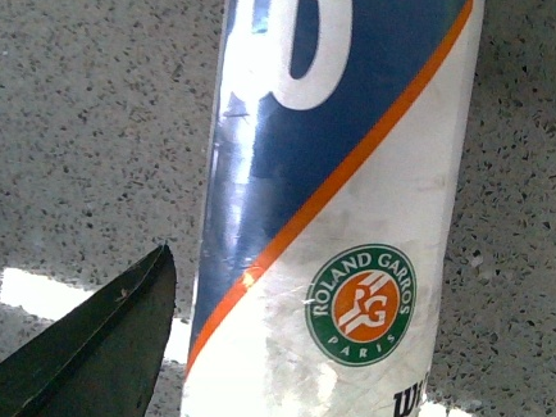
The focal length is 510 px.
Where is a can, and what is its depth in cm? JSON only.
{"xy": [338, 195], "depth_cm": 11.3}
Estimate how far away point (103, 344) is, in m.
0.07
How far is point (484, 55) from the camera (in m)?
0.18
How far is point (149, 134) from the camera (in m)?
0.21
